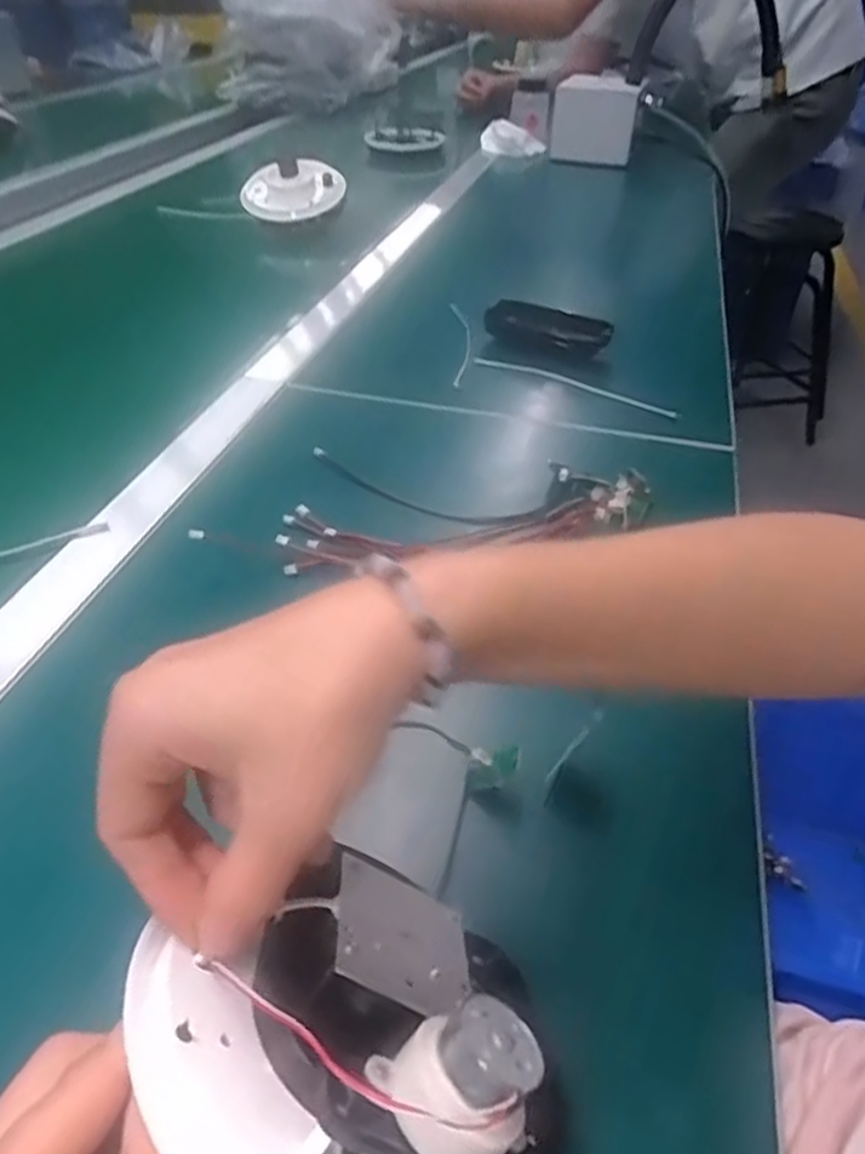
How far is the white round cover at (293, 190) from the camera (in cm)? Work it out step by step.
Opposite edges: (239, 199), (346, 183)
Real size ≈ 13.1 cm
Size in the image = √((346 - 239)² + (199 - 183)²) = 108 px
Focal length ≈ 760 px
Depth = focal length × real size / size in the image = 760 × 13.1 / 108 = 92.2 cm
